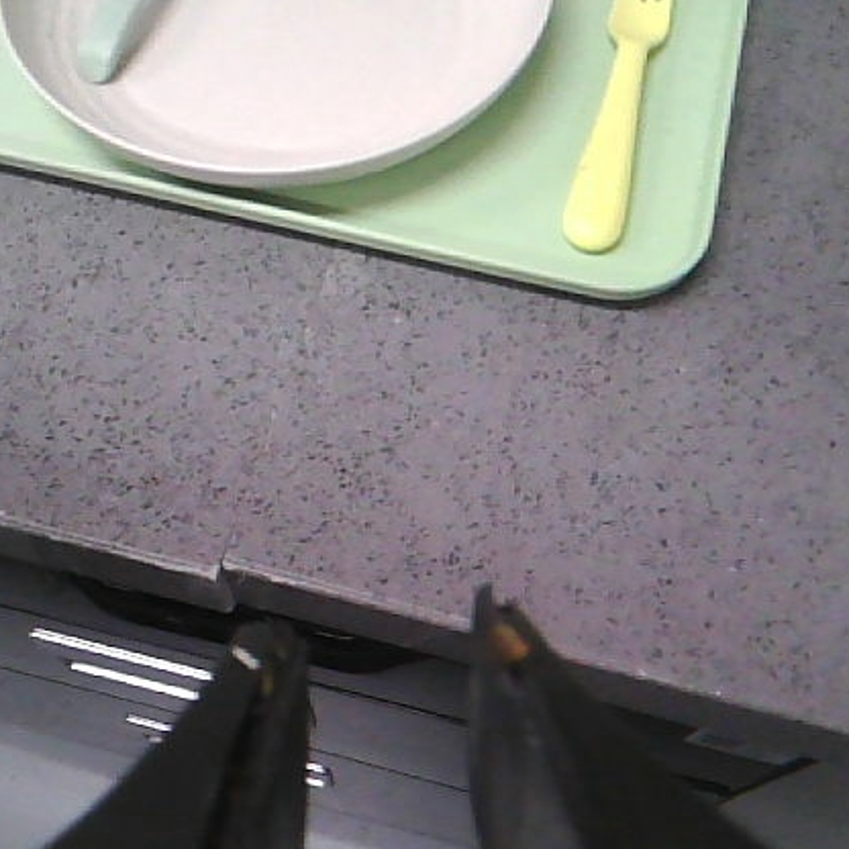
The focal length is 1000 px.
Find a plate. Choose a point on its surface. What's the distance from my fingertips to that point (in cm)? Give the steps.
Where the fingertips would meet: pixel (391, 692), depth ≈ 11.7 cm
Plate: pixel (286, 68), depth ≈ 41.6 cm
Ahead = object depth − fingertip depth = 41.6 − 11.7 = 29.9 cm
Right of the fingertips ≈ -3.5 cm
Down from the fingertips ≈ -17.6 cm
Distance = √(ahead² + right² + down²) = √(29.9² + (-3.5)² + (-17.6)²) = 34.9 cm
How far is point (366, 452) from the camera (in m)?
0.34
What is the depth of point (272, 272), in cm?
37.6
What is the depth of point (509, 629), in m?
0.11
